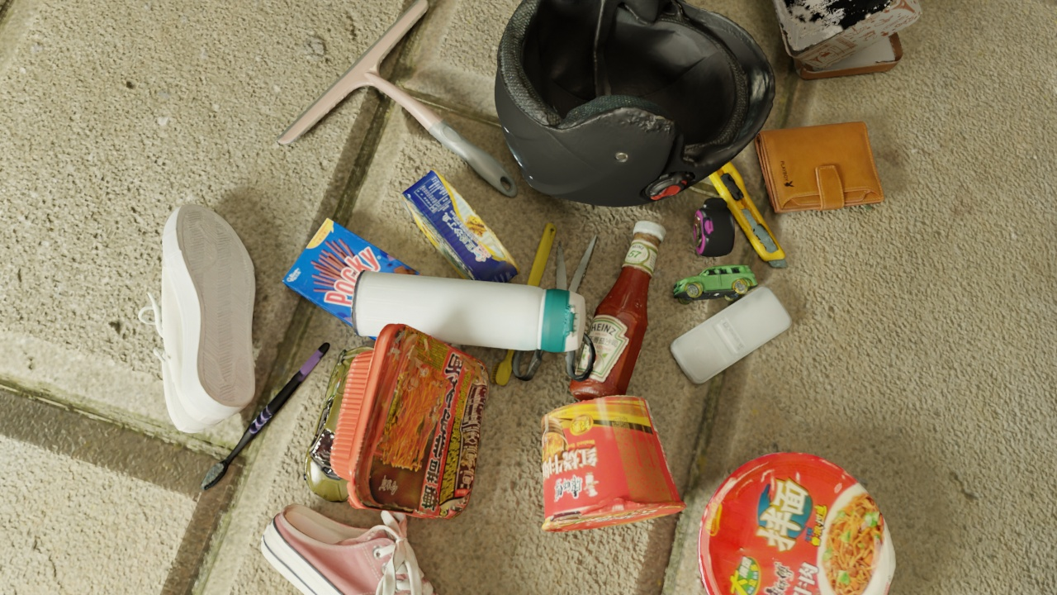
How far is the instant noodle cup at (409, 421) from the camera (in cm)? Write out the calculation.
Opposite edges: (418, 330), (390, 511)
Real span ≈ 17.4 cm
Span in pixels = √((418 − 390)² + (511 − 330)²) = 183 px
Focal length ≈ 760 px
Depth = focal length × real span / span in pixels = 760 × 17.4 / 183 = 72.3 cm
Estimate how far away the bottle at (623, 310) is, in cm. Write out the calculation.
Opposite edges: (654, 222), (595, 398)
Real span ≈ 19.7 cm
Span in pixels = √((654 − 595)² + (398 − 222)²) = 186 px
Depth = focal length × real span / span in pixels = 760 × 19.7 / 186 = 80.5 cm
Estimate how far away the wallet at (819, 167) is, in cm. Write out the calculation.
Opposite edges: (761, 172), (874, 160)
Real span ≈ 13.1 cm
Span in pixels = √((874 − 761)² + (172 − 160)²) = 114 px
Depth = focal length × real span / span in pixels = 760 × 13.1 / 114 = 87.3 cm
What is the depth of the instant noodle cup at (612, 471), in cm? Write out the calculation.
Opposite edges: (543, 505), (685, 505)
Real span ≈ 13.7 cm
Span in pixels = 685 − 543 = 142 px
Depth = focal length × real span / span in pixels = 760 × 13.7 / 142 = 73.3 cm
